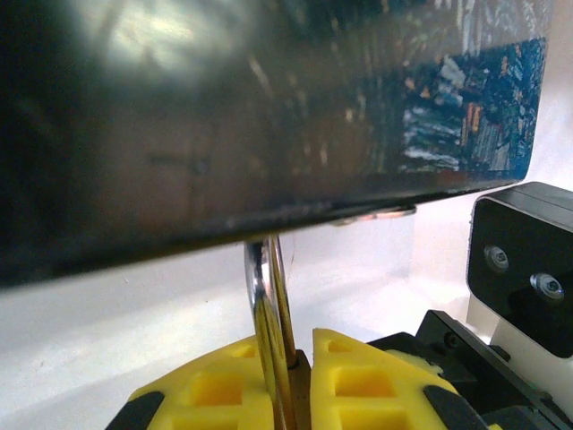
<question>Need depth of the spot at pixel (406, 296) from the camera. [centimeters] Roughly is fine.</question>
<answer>31 centimetres</answer>
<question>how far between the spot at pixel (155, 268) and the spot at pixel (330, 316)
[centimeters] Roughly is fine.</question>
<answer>12 centimetres</answer>
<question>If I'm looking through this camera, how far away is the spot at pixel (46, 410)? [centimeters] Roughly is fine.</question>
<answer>10 centimetres</answer>
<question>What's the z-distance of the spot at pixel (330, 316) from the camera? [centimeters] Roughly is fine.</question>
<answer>21 centimetres</answer>
